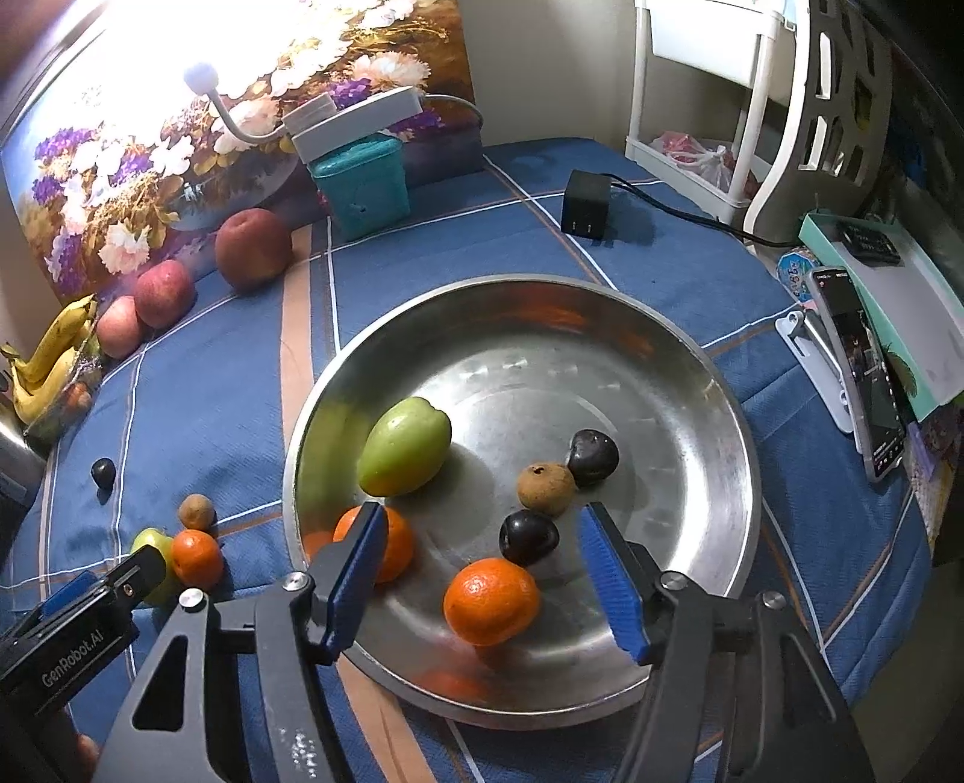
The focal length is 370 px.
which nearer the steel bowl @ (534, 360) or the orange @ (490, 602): The orange
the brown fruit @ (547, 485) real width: 2.6 centimeters
